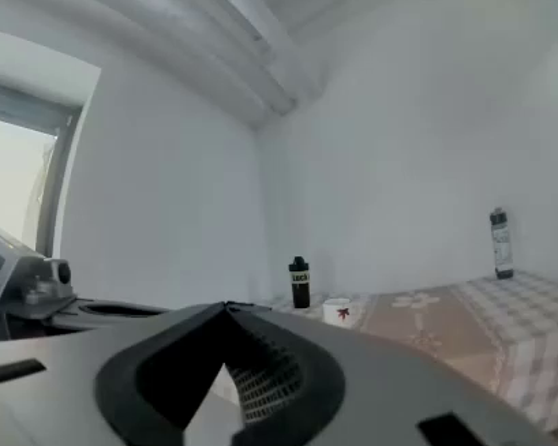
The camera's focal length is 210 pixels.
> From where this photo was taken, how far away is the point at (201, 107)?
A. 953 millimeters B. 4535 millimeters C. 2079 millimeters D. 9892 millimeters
A. 953 millimeters
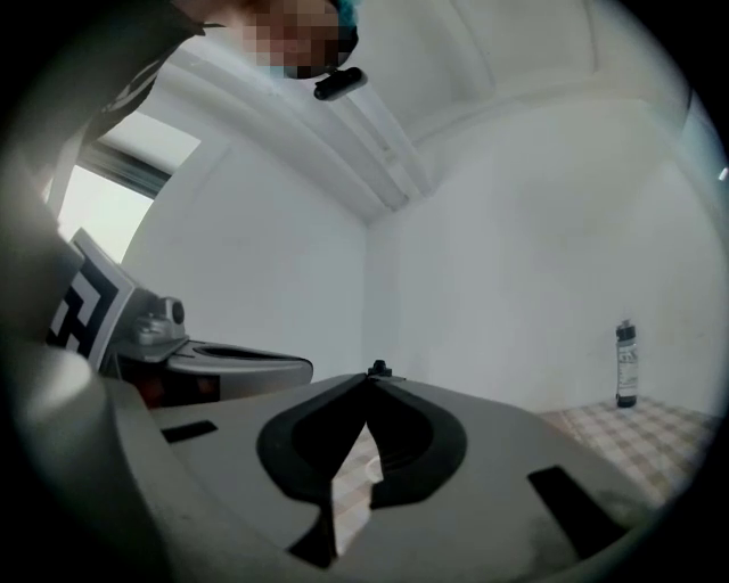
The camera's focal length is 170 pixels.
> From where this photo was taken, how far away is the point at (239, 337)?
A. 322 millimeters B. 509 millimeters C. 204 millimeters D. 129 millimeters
B. 509 millimeters
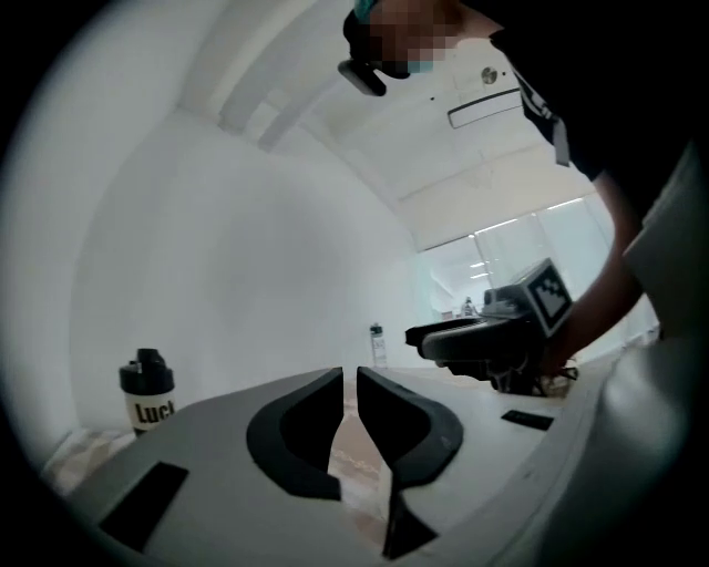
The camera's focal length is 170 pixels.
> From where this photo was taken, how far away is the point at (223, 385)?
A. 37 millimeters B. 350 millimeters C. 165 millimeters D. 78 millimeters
B. 350 millimeters
